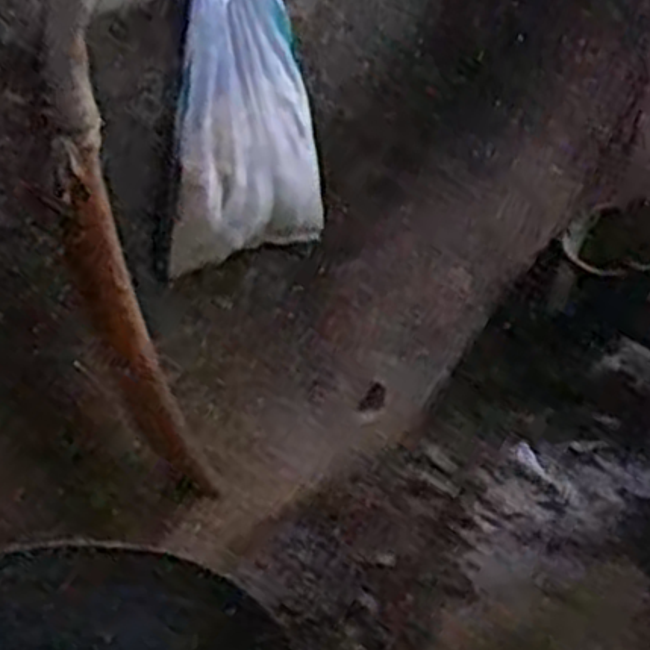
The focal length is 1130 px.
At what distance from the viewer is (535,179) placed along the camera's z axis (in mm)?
2100

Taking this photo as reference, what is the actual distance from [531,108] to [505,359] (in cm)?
46.8

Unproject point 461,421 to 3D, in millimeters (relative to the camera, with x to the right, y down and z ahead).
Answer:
(257, 183, 2105)

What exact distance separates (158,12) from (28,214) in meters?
0.287

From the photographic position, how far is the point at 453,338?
210.8 cm

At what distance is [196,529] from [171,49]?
826mm

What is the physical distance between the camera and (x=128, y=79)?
1.366 meters

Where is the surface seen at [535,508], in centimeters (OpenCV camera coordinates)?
(37.9, 33.0, 199.5)

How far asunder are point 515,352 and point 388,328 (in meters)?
0.270

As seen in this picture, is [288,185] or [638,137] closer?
[288,185]

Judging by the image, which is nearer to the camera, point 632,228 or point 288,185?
point 288,185

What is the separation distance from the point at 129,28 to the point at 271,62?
0.221 meters

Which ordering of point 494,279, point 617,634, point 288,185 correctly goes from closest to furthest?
point 288,185, point 617,634, point 494,279

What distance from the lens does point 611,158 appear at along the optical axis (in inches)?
84.62

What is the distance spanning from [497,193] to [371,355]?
14.86 inches

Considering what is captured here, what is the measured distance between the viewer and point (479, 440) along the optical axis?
2072 mm

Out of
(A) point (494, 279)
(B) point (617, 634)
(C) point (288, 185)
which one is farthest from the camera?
(A) point (494, 279)

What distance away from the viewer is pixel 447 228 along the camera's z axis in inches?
80.61

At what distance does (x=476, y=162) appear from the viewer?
205.1 cm

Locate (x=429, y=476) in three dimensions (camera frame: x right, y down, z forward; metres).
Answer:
(0.191, 0.277, 2.035)

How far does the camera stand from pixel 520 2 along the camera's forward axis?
1972 mm

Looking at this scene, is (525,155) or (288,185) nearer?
(288,185)

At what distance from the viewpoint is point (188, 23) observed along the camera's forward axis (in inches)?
56.37
